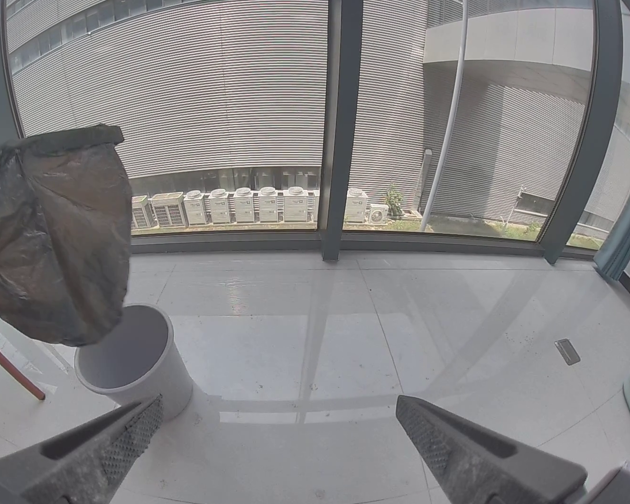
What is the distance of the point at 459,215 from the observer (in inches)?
45.97

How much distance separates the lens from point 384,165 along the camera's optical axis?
1.00 m

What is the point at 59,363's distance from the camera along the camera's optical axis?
0.49 metres

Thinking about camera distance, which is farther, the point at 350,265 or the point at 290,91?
the point at 350,265

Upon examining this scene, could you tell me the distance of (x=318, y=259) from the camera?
105.8 cm

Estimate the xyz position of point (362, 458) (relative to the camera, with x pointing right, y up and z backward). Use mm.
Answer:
(125, -465, -449)

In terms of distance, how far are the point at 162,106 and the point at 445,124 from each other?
1.10m

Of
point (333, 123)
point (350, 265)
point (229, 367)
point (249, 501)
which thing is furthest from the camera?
point (350, 265)

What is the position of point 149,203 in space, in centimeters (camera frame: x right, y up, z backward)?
(-73.6, 23.9, -96.3)

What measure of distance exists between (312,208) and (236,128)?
460 mm

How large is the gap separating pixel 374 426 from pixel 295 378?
0.24 m

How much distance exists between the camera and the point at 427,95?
844 mm

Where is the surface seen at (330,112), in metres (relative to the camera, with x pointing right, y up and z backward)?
(0.063, 0.492, -0.822)

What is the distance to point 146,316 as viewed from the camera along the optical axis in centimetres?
47.6

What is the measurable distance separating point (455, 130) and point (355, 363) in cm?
99.7

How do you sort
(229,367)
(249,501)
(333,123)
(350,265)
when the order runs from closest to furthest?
(249,501) → (229,367) → (333,123) → (350,265)

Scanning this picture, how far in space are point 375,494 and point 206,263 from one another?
38.68 inches

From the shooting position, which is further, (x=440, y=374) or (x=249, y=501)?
(x=440, y=374)

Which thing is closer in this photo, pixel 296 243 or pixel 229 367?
pixel 229 367

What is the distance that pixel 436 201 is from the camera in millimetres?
1114

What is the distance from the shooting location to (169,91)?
0.73m

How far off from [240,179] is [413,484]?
3.750ft

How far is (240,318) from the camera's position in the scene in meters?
0.76
